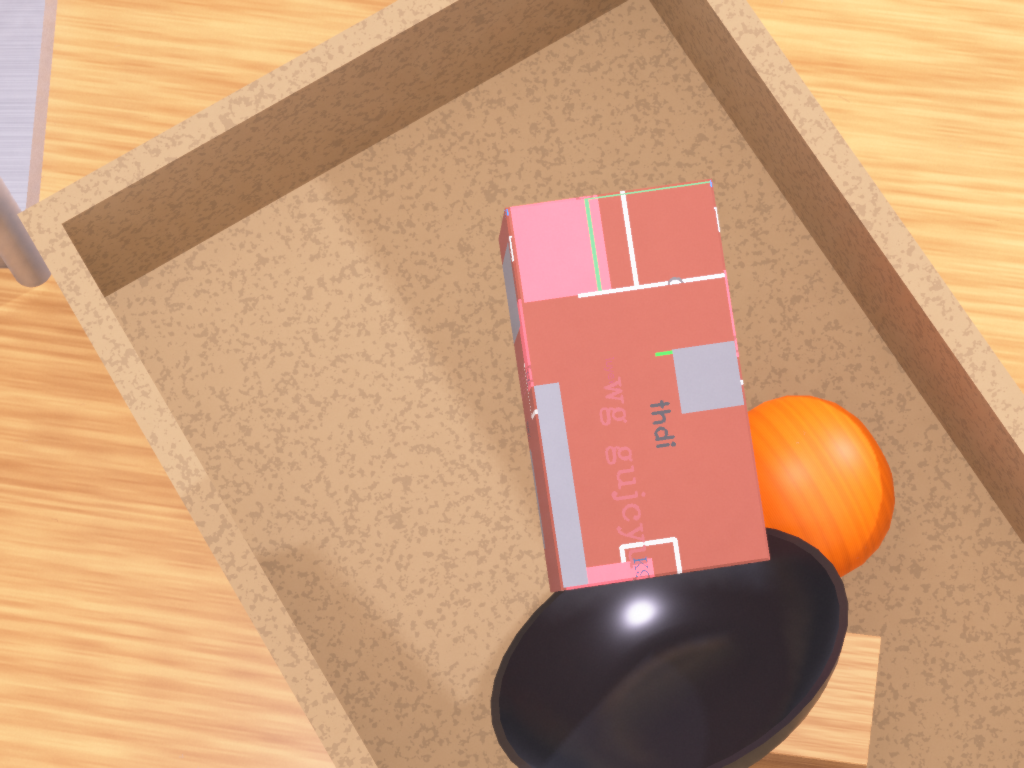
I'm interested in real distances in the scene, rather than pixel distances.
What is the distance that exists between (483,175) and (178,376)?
13.7 cm

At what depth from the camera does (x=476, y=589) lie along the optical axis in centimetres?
102.2

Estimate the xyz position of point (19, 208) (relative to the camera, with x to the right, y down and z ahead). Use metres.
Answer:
(-0.178, -0.063, 1.032)

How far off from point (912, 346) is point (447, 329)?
0.172m

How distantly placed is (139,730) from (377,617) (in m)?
0.094

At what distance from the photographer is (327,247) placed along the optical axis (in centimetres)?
107.1

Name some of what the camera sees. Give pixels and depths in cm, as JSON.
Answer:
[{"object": "bowl", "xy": [673, 666], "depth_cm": 96.4}]

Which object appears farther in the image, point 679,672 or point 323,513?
point 323,513

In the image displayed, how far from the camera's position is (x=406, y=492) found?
1.036 metres

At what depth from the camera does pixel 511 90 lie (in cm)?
108.7

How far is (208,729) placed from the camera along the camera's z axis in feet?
3.331

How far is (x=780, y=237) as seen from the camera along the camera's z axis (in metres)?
1.058

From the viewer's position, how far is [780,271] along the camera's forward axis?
1.054 meters

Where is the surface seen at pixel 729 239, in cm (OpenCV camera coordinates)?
(8.1, -5.4, 105.9)

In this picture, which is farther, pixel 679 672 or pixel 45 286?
pixel 45 286

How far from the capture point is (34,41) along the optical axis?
1092 millimetres

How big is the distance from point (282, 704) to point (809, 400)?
0.710 feet
